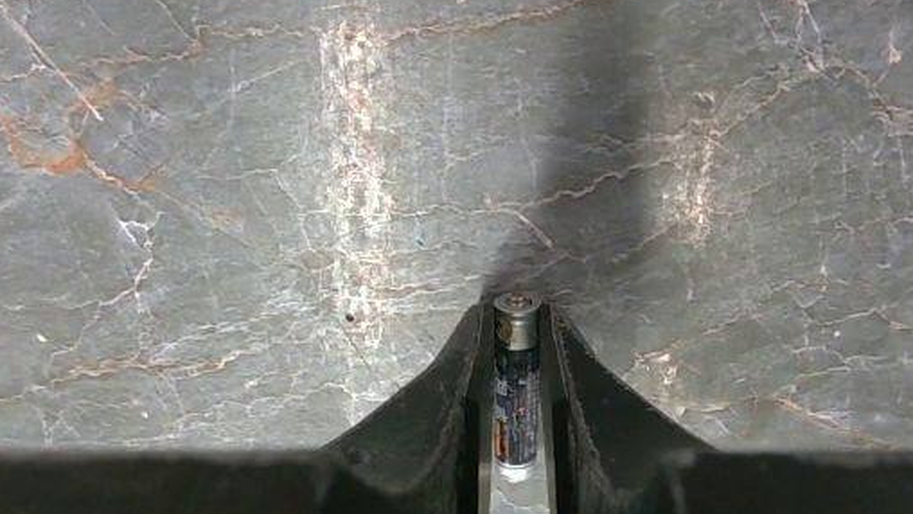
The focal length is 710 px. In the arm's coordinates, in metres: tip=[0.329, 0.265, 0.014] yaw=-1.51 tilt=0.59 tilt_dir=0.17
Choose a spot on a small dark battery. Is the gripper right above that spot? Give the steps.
Small dark battery: at (518, 338)
Where the gripper would land: (514, 322)
Gap right in the image: about 0.001 m
Gap up in the image: about -0.003 m
Image right, in the arm's axes = (cos(yaw), sin(yaw)) = (cos(-1.51), sin(-1.51)) = (0.061, -0.998)
Image up, in the arm's axes = (-sin(yaw), cos(yaw)) = (0.998, 0.061)
Move = gap right * image right + gap up * image up = 0.001 * (0.061, -0.998) + (-0.003) * (0.998, 0.061) = (-0.003, -0.001) m
Target = tip + move = (0.329, 0.265) + (-0.003, -0.001) = (0.326, 0.264) m
Distance to move = sqrt((-0.003)^2 + (-0.001)^2) = 0.003 m
Lined up (within 0.02 m)? 0.003 < 0.02, so yes
